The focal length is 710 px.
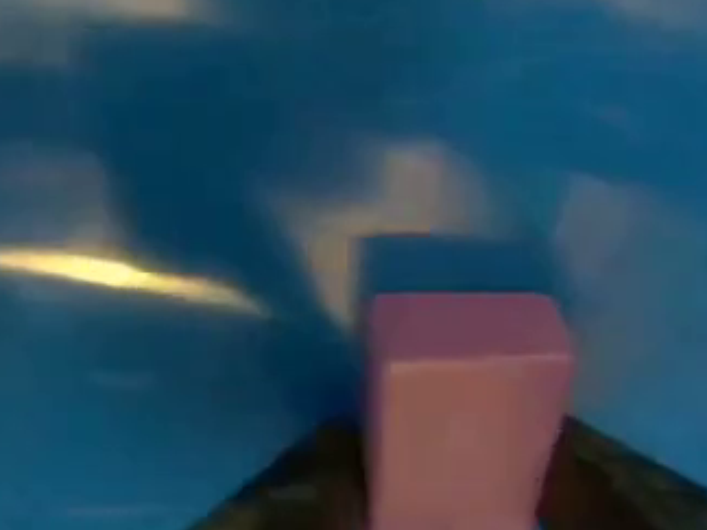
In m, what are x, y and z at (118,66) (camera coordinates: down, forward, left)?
(-0.021, 0.080, 0.025)

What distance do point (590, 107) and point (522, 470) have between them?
4.8 cm

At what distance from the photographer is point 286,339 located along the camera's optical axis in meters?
0.098

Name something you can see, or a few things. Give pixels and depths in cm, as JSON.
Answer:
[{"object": "pink block", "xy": [452, 459], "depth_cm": 9.1}]

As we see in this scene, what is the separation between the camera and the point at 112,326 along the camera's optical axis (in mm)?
96

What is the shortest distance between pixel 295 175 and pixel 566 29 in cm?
3.5

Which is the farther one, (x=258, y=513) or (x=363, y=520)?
(x=363, y=520)

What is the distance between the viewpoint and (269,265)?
0.303 ft

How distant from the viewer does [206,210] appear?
0.289 ft

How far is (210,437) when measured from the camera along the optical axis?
4.21 inches

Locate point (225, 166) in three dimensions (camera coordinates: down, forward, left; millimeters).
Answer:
(-11, 86, 15)

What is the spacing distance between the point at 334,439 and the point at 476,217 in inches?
1.35

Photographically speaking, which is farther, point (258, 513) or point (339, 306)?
point (339, 306)

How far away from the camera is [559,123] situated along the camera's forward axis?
0.084 metres

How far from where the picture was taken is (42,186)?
86 millimetres

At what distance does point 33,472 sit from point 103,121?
0.059m

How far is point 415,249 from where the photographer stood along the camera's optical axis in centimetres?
9.2
